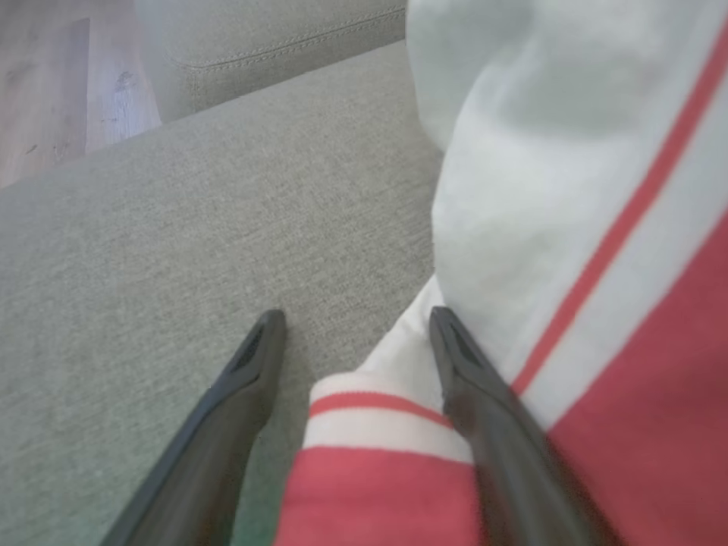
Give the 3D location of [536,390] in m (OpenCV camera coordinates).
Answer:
(0.036, 0.024, 0.076)

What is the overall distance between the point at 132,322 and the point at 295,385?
0.185 ft

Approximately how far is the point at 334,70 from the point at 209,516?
21.4 centimetres

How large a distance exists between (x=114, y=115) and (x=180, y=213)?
3.635 feet

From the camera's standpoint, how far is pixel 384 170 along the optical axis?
13.7 cm

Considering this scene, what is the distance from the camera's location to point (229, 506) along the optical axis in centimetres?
6.5

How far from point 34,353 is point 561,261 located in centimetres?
14.4

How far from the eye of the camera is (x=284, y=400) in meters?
0.09

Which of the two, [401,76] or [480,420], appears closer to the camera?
[480,420]

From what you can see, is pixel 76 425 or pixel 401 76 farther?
pixel 401 76

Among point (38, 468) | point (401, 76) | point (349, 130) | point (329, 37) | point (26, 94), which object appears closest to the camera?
point (38, 468)

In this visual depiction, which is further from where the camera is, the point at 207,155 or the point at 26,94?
the point at 26,94

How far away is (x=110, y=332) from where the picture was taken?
0.11 m

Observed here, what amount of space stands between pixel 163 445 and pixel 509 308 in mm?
88

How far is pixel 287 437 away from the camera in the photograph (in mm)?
83

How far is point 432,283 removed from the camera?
104 millimetres

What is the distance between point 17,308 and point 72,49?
5.723 feet

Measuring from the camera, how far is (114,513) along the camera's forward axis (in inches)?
3.02

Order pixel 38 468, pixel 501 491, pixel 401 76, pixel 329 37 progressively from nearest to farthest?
pixel 501 491
pixel 38 468
pixel 401 76
pixel 329 37

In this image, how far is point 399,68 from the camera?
0.20 metres

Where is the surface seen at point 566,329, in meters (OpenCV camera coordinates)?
(0.040, 0.011, 0.073)

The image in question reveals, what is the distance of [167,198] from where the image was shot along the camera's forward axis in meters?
0.15

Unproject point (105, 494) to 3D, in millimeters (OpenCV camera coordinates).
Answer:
(-59, 51, 79)
